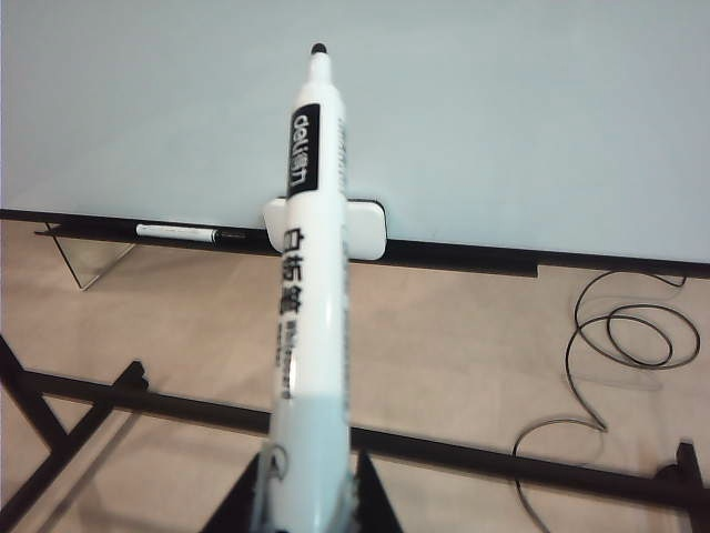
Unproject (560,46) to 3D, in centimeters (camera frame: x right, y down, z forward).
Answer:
(15.0, -16.4, 38.1)

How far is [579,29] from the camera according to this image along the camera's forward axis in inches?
14.62

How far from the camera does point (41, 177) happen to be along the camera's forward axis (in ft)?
2.068

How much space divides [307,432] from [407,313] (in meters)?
1.411

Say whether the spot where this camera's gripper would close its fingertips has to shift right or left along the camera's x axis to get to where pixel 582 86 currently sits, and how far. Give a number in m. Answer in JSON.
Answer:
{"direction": "right", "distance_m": 0.180}

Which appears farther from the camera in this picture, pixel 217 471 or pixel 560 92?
pixel 217 471

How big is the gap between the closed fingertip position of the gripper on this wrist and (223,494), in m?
1.106

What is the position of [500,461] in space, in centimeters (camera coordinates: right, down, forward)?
(19.0, 26.7, 69.0)

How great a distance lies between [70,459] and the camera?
1.102m

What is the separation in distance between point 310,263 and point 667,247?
444mm

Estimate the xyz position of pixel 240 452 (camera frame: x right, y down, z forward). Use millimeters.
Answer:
(-275, 425, 1150)

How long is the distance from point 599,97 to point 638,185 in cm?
8.5

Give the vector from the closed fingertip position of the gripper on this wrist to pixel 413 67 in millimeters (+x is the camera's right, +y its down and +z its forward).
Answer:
(52, -202, 326)

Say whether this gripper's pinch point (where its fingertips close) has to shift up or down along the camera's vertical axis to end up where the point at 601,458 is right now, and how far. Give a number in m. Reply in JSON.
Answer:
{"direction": "down", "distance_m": 0.359}

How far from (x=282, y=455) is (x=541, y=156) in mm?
404

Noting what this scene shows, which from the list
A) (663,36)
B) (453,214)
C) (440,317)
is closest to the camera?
(663,36)

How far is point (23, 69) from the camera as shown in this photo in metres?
0.542

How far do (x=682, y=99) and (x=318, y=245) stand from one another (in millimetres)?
388

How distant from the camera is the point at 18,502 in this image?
987mm

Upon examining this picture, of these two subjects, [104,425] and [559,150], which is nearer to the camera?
[559,150]

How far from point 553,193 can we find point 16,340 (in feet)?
5.697

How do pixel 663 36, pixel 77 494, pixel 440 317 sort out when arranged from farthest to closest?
pixel 440 317 → pixel 77 494 → pixel 663 36

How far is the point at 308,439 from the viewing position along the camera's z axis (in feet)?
0.285

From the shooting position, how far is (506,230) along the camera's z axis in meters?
0.483

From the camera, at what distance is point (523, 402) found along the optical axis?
3.865 feet

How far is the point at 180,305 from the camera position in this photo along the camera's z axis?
1653 millimetres

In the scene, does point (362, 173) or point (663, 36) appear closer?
point (663, 36)
